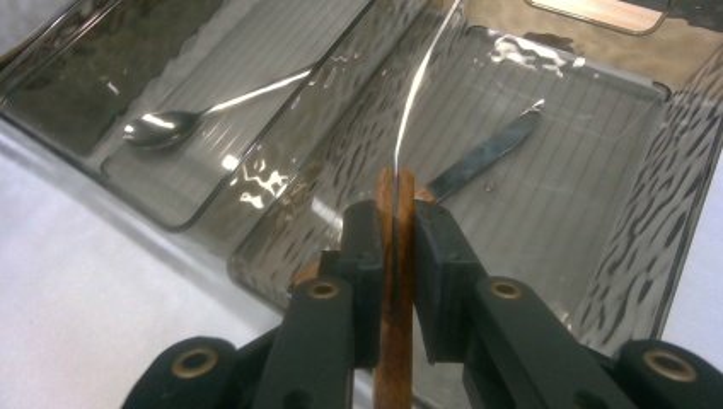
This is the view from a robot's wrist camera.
Q1. Please tell me the depth of the spot at pixel column 433, row 268 as seen from the camera.
A1. around 0.075 m

Q2. Estimate the true distance between the spot at pixel column 493, row 293 and the spot at pixel column 220, row 264.
A2. around 0.207 m

Q3. how far away is the spot at pixel column 178, row 311 from the camera in this shot
A3. around 0.228 m

Q4. how far away is the spot at pixel column 203, row 253 from the spot at pixel column 178, row 311
A4. around 0.038 m

Q5. What depth would a depth sensor at the camera report for the spot at pixel column 86, row 389?
A5. around 0.215 m

